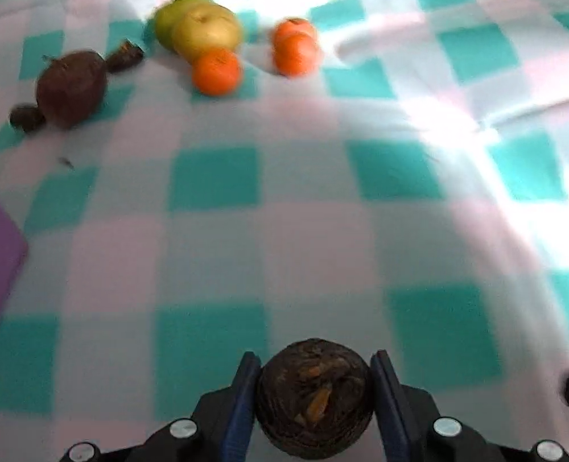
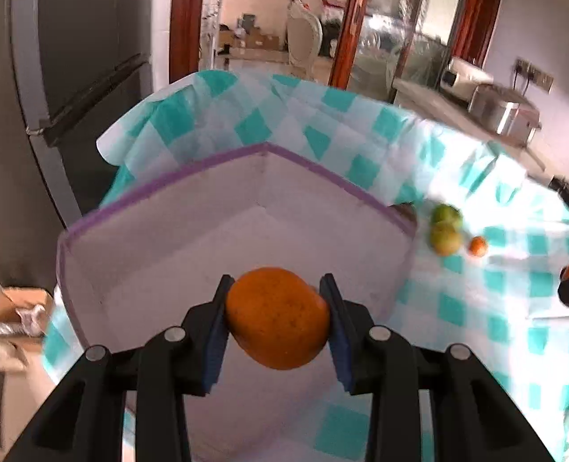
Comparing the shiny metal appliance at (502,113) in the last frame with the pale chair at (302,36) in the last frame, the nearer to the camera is the shiny metal appliance.
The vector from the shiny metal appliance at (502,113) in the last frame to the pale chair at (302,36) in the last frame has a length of 176.3 cm.
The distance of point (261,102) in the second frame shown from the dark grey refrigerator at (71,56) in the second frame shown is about 41.9 cm.
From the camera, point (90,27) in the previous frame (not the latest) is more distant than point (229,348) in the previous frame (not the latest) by 15.3 cm.
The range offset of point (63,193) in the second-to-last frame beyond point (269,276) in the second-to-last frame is 3.8 cm.
